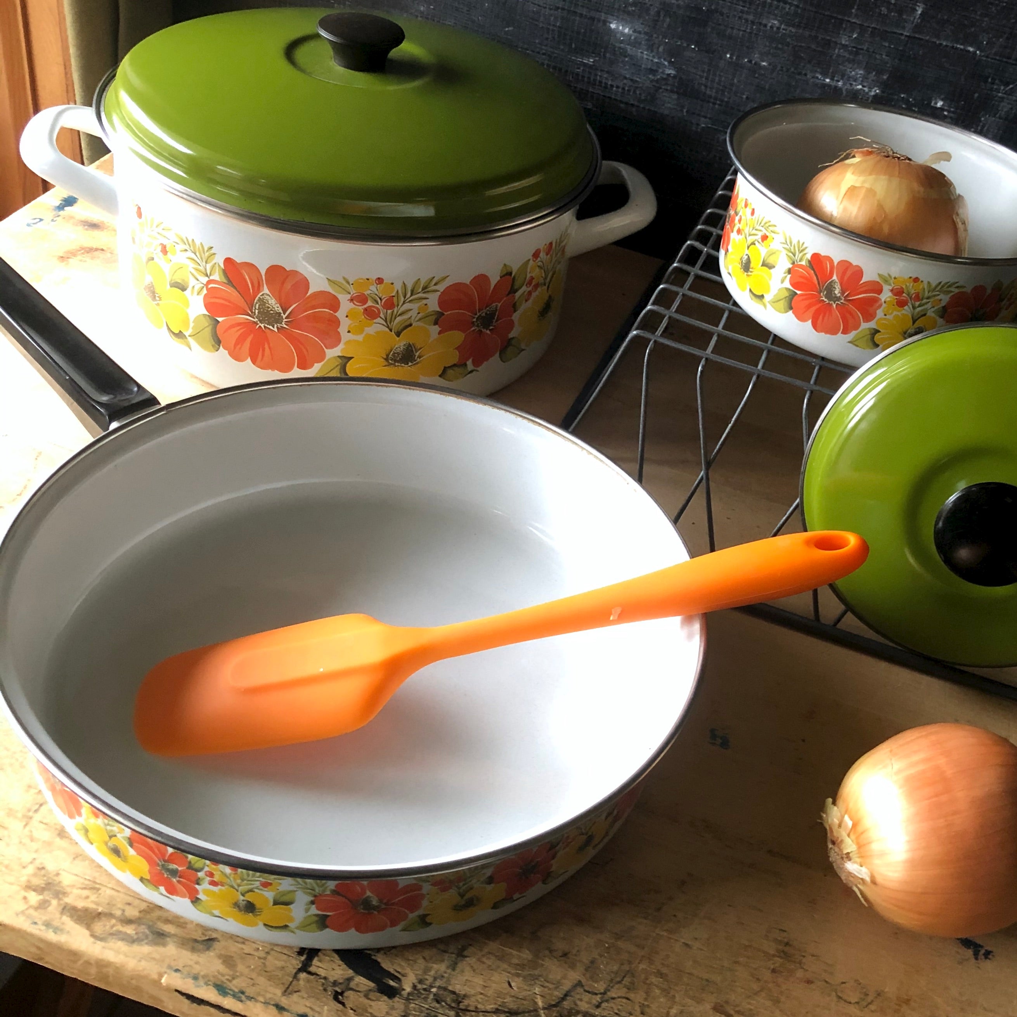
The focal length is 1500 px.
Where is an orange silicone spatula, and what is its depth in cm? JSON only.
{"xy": [383, 657], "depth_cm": 62.2}
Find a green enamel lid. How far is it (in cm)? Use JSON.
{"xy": [353, 122], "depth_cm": 70.2}
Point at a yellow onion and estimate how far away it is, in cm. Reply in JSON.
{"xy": [890, 200], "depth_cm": 68.8}
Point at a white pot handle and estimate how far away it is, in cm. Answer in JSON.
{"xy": [59, 162], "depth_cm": 77.0}
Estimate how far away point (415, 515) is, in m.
0.74
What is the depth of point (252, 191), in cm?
68.4
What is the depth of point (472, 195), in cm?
69.9
